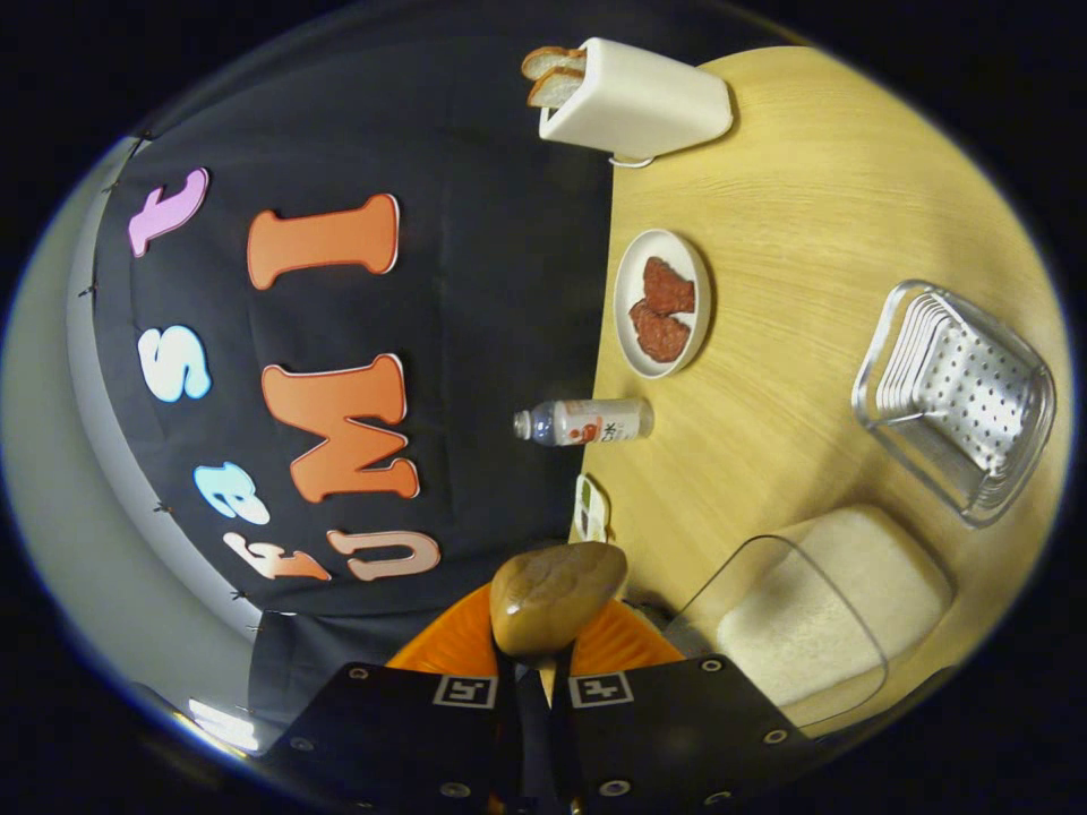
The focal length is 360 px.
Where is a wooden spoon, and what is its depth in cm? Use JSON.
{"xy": [557, 594], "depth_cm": 8.8}
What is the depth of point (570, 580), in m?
0.093
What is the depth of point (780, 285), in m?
0.243
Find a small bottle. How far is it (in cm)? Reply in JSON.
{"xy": [582, 421], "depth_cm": 49.0}
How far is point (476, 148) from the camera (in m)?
0.487
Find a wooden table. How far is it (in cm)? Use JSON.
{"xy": [798, 226], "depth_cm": 19.7}
